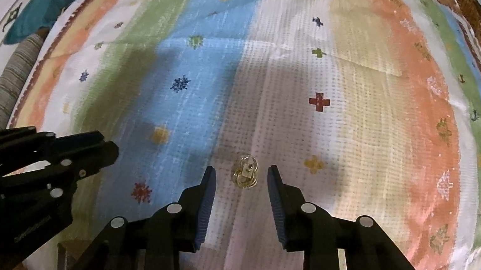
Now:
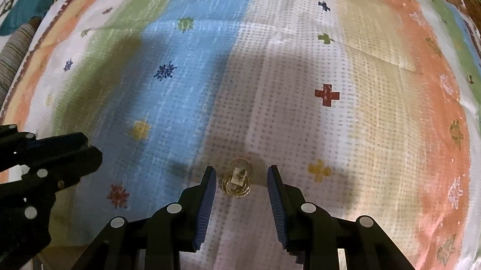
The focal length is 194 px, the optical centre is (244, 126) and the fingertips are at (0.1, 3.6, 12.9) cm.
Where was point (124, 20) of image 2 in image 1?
[136, 35]
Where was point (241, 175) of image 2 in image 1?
[250, 169]
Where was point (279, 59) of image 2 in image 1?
[279, 73]
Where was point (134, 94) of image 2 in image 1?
[152, 104]
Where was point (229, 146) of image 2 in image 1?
[239, 146]
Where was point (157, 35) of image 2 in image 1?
[170, 51]
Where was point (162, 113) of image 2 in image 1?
[180, 120]
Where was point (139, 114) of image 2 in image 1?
[159, 121]
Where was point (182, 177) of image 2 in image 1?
[200, 174]
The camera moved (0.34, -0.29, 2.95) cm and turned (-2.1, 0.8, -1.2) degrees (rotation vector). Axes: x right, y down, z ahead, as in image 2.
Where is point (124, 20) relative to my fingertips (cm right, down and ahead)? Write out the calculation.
Match in image 1: (136, 35)
Lens distortion: too large to triangulate
Estimated depth ≈ 19.9 cm
Right of the camera ≈ -16.7 cm
Down from the camera ≈ -14.6 cm
From the fingertips = (right, down, depth) - fingertips = (-16.7, -14.6, 19.9) - (0.1, 3.6, 12.9) = (-16.8, -18.2, 7.0) cm
If I closed now, would that point be between the fingertips? no
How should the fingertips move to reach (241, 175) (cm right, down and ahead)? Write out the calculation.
Match in image 1: (250, 169)
Lens distortion: too large to triangulate
Estimated depth ≈ 12.6 cm
Right of the camera = (x - centre x) · depth / focal length = (241 - 244) · 12.6 / 194 = -0.2 cm
Down from the camera = (y - centre y) · depth / focal length = (175 - 126) · 12.6 / 194 = 3.2 cm
From the fingertips = (right, down, depth) - fingertips = (-0.2, 3.2, 12.6) - (0.1, 3.6, 12.9) = (-0.3, -0.4, -0.3) cm
If I closed now, would that point be between the fingertips? yes
